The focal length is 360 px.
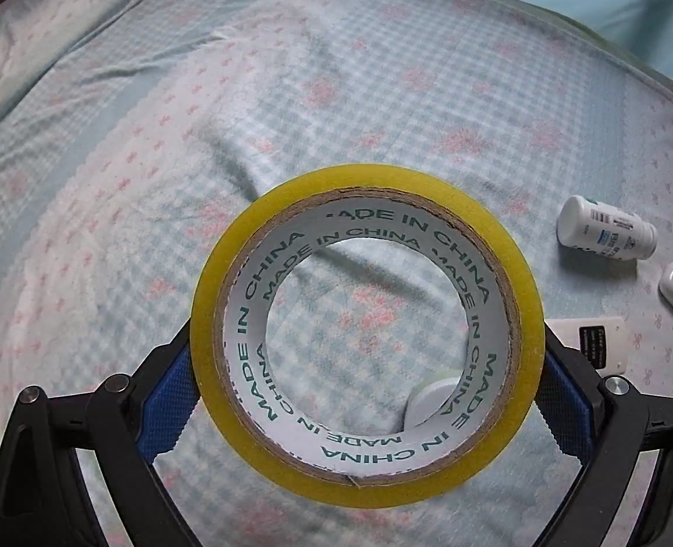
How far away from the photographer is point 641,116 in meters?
0.366

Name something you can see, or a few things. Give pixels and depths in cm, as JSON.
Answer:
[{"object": "yellow tape roll", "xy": [369, 184], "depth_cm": 9.2}]

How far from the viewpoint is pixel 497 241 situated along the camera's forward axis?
0.288ft

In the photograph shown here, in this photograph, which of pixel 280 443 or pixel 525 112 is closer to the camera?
pixel 280 443

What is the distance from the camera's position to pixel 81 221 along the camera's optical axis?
0.356 metres

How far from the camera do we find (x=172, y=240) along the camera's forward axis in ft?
1.152

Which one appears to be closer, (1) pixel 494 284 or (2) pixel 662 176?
(1) pixel 494 284

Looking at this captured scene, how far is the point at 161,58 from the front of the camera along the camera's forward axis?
1.547ft

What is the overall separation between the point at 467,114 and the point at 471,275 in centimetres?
36.7

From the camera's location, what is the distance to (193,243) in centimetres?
34.8

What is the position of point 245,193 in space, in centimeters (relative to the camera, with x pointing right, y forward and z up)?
(-9.7, 36.3, 8.2)

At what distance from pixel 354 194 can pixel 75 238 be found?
0.408m

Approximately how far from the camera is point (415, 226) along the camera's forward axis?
0.324 ft

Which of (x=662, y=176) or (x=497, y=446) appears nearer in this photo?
(x=497, y=446)

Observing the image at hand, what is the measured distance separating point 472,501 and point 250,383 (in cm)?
25.2

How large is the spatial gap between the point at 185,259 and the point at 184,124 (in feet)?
0.659

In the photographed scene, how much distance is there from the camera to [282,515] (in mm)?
247

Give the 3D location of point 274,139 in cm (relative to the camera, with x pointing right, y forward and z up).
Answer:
(-7.4, 39.1, 15.3)
